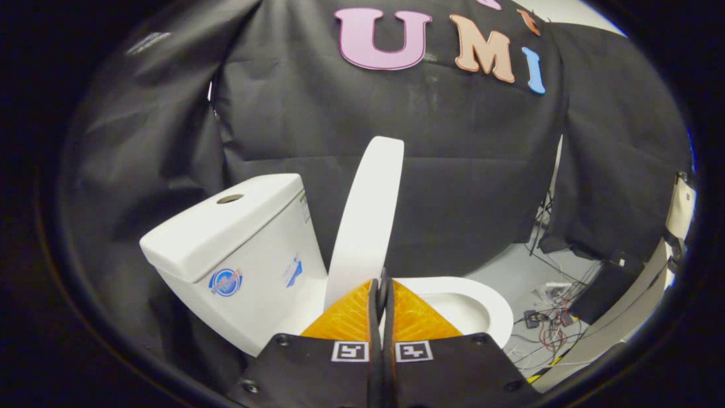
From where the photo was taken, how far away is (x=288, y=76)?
0.498 meters

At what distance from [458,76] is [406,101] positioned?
0.758ft

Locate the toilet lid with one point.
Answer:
(367, 217)

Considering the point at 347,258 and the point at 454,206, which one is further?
the point at 454,206

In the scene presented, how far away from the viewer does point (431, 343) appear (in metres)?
0.064

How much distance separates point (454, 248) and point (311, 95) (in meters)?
0.855

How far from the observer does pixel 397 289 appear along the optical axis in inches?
4.80

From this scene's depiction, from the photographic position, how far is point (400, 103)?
1.914ft

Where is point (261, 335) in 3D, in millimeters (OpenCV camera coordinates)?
(-154, 218, 233)

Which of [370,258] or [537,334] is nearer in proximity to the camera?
[370,258]

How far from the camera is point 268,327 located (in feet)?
0.837

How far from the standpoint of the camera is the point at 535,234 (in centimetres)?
117.3

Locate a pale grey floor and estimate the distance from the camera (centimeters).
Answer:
(519, 276), 86.9 centimeters

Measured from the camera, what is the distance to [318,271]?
51.0cm

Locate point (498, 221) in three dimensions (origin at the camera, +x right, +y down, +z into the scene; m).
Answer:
(0.615, 0.094, 0.845)

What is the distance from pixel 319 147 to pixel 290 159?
9.7 centimetres

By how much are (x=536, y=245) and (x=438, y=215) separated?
989 millimetres

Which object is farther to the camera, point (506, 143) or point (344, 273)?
point (506, 143)

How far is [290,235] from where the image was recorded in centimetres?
38.2
